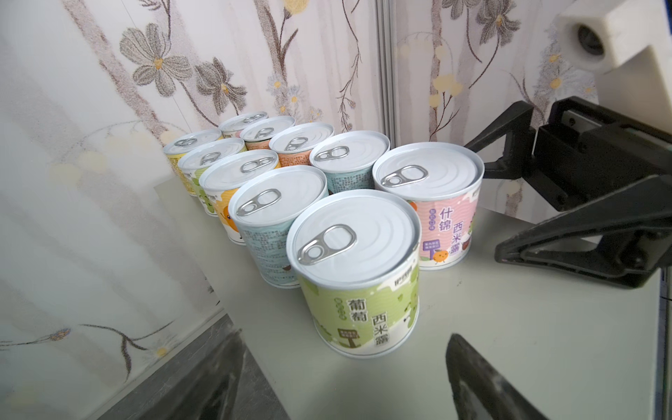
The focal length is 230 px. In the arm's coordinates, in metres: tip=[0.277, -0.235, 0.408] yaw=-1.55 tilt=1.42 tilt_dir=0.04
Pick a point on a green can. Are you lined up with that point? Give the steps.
Green can: pixel (353, 238)
Spot straight below the gripper: (358, 395)
Offset right in the picture ≈ 0.008 m (measured in the arm's xy plane; from this camera angle, the point appears left of the landing spot)
Offset up in the picture ≈ 0.046 m
Picture right, in the arm's axes = (cos(yaw), sin(yaw)) = (cos(-1.55), sin(-1.55)) = (0.021, -1.000)
Picture up, in the arm's axes = (-sin(yaw), cos(yaw)) = (1.000, 0.021)
Move = offset right * picture right + offset up * picture up = 0.008 * (0.021, -1.000) + 0.046 * (1.000, 0.021) = (0.046, -0.007) m
Target = tip + move = (0.277, -0.235) + (0.046, -0.007) = (0.323, -0.242) m
Distance to move = sqrt(0.046^2 + (-0.007)^2) = 0.047 m
Lined up (within 0.02 m)? 0.047 >= 0.02, so no
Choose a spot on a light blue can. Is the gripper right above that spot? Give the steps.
Light blue can: pixel (346, 155)
Spot straight below the gripper: (358, 395)
Offset right in the picture ≈ 0.007 m (measured in the arm's xy plane; from this camera angle, the point appears left of the landing spot)
Offset up in the picture ≈ 0.148 m
Picture right, in the arm's axes = (cos(yaw), sin(yaw)) = (cos(-1.55), sin(-1.55)) = (0.021, -1.000)
Picture up, in the arm's axes = (-sin(yaw), cos(yaw)) = (1.000, 0.021)
Move = offset right * picture right + offset up * picture up = 0.007 * (0.021, -1.000) + 0.148 * (1.000, 0.021) = (0.148, -0.004) m
Target = tip + move = (0.277, -0.235) + (0.148, -0.004) = (0.425, -0.239) m
Distance to move = sqrt(0.148^2 + (-0.004)^2) = 0.148 m
Lined up (within 0.02 m)? 0.148 >= 0.02, so no
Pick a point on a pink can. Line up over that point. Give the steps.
Pink can: pixel (432, 174)
Spot straight below the gripper: (358, 395)
Offset right in the picture ≈ 0.065 m
Offset up in the picture ≈ 0.094 m
Picture right, in the arm's axes = (cos(yaw), sin(yaw)) = (cos(-1.55), sin(-1.55)) = (0.021, -1.000)
Picture up, in the arm's axes = (-sin(yaw), cos(yaw)) = (1.000, 0.021)
Move = offset right * picture right + offset up * picture up = 0.065 * (0.021, -1.000) + 0.094 * (1.000, 0.021) = (0.095, -0.063) m
Target = tip + move = (0.277, -0.235) + (0.095, -0.063) = (0.372, -0.298) m
Distance to move = sqrt(0.095^2 + (-0.063)^2) = 0.114 m
Lined up already (within 0.02 m)? 0.114 >= 0.02, so no
